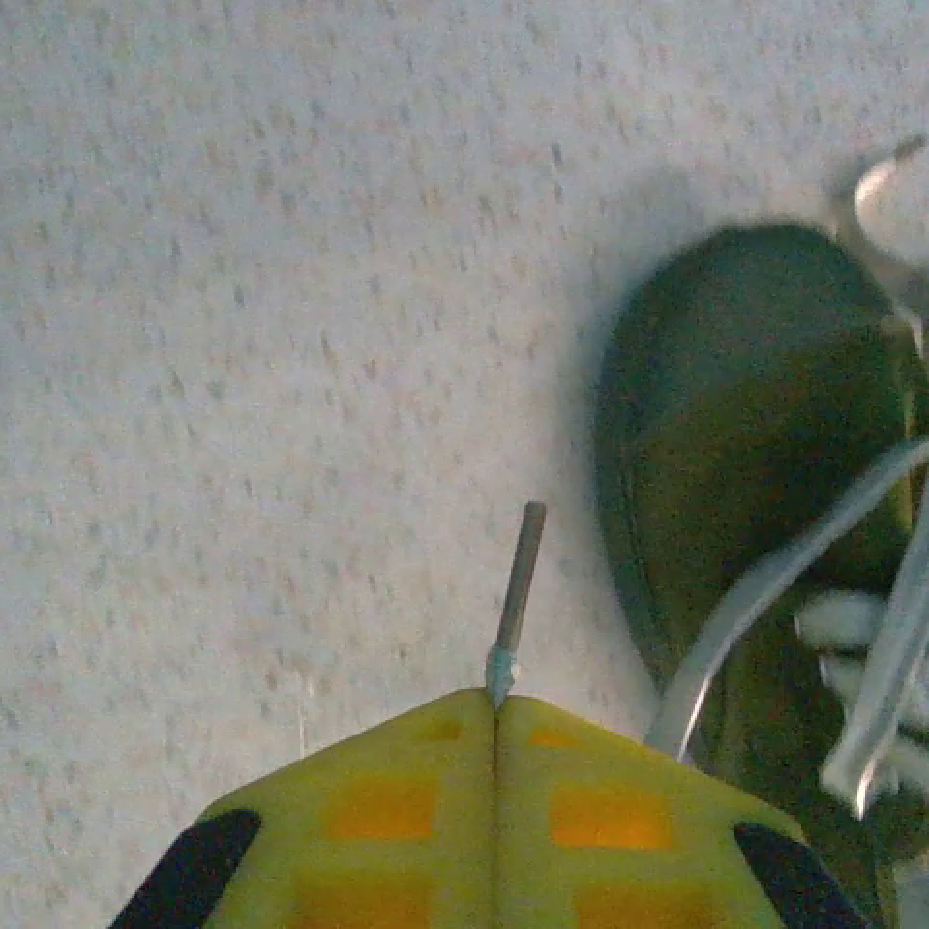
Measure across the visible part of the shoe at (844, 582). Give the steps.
Real size ≈ 16.5 cm
Opposite edges: (771, 224), (905, 880)
Apparent size = √((905 - 771)² + (880 - 224)²) = 670 px
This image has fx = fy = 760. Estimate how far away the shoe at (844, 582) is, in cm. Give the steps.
Distance = focal length × real size / apparent size = 760 × 16.5 / 670 = 18.7 cm
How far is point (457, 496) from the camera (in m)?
0.21
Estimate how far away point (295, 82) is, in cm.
20.4
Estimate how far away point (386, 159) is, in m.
0.21
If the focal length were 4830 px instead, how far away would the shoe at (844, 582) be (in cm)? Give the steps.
Distance = focal length × real size / apparent size = 4830 × 16.5 / 670 = 118.9 cm
